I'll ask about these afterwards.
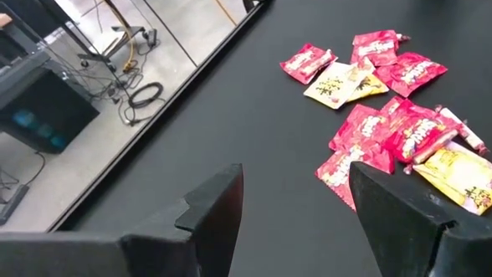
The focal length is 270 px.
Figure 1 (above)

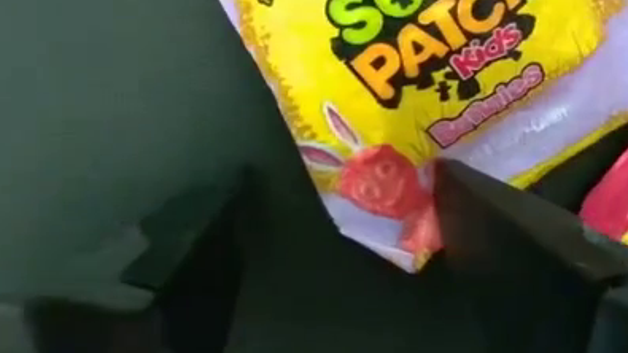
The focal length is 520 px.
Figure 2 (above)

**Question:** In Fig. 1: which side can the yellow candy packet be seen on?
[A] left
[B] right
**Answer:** [B]

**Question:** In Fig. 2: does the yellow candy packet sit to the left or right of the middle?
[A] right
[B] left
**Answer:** [A]

